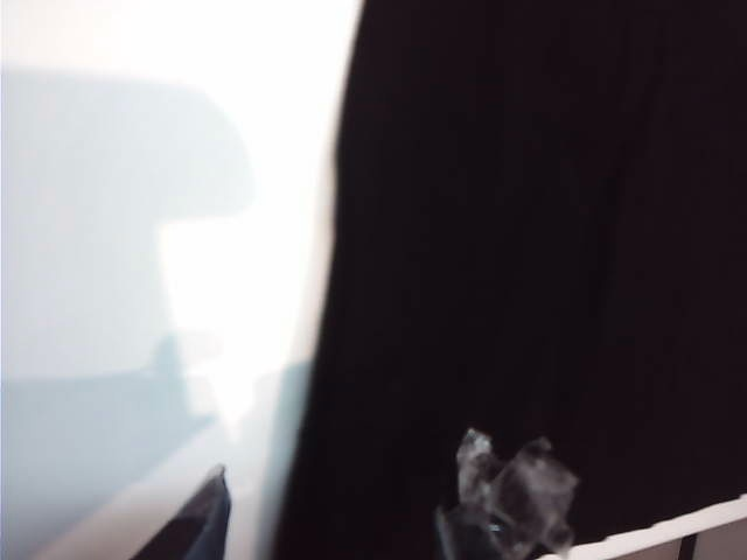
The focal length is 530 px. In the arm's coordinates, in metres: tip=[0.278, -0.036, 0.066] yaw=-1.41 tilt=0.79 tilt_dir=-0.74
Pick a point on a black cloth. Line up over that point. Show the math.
Black cloth: at (538, 279)
Spot straight below the gripper: (233, 427)
Error right in the image ≈ 0.115 m
Error up in the image ≈ 0.035 m
Image right, in the arm's axes = (cos(yaw), sin(yaw)) = (cos(-1.41), sin(-1.41)) = (0.160, -0.987)
Image up, in the arm's axes = (-sin(yaw), cos(yaw)) = (0.987, 0.160)
Move = error right * image right + error up * image up = 0.115 * (0.160, -0.987) + 0.035 * (0.987, 0.160) = (0.053, -0.108) m
New position = tip + move = (0.278, -0.036) + (0.053, -0.108) = (0.331, -0.144) m
Length of the move = sqrt(0.053^2 + (-0.108)^2) = 0.120 m
Lined up to begin with (within 0.02 m)? 0.120 >= 0.02, so no
